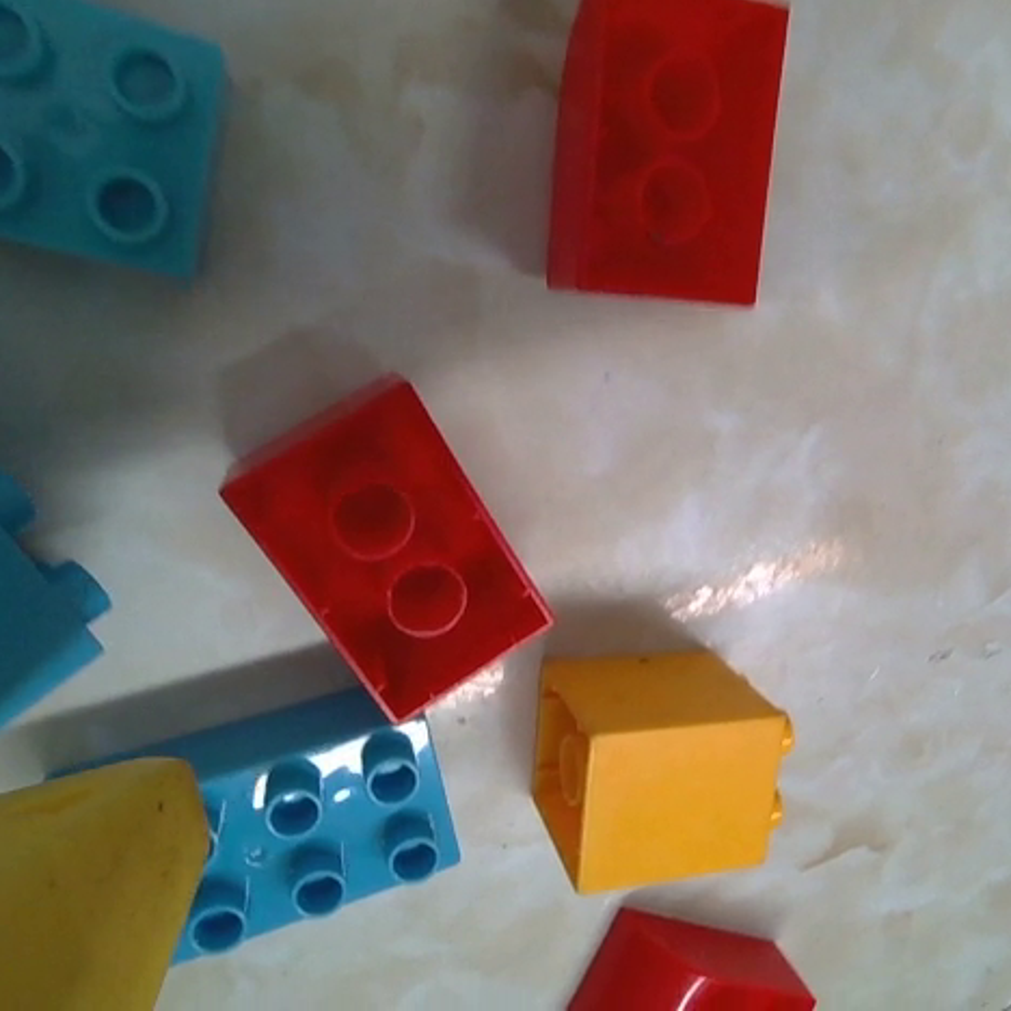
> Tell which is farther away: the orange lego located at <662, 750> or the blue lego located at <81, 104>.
The orange lego is the more distant one.
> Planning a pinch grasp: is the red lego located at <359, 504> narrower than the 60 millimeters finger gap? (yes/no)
yes
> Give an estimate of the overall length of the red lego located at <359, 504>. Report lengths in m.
0.049 meters or so.
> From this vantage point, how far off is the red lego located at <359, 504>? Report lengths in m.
The depth is 0.131 meters.
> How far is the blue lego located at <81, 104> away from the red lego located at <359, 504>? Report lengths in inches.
It's about 2.5 inches.
